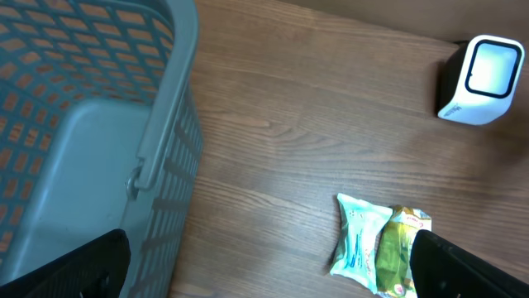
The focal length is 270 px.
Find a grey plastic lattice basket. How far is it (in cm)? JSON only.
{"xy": [102, 135], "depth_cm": 45.5}
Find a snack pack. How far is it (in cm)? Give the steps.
Pixel: (366, 216)
Opposite edges: (350, 277), (365, 201)
Apparent span = sqrt((365 - 350)^2 + (277 - 201)^2) = 77 px
Real span ≈ 11.7 cm
Depth = focal length * real span / apparent span = 270 * 11.7 / 77 = 41.0 cm
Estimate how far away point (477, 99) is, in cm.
42.6
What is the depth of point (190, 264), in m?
0.417
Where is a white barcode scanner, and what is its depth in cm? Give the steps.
Pixel: (480, 74)
Opposite edges: (468, 123), (490, 35)
Apparent span = sqrt((490 - 468)^2 + (123 - 35)^2) = 91 px
Real span ≈ 14.1 cm
Depth = focal length * real span / apparent span = 270 * 14.1 / 91 = 41.8 cm
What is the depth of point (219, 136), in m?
0.468
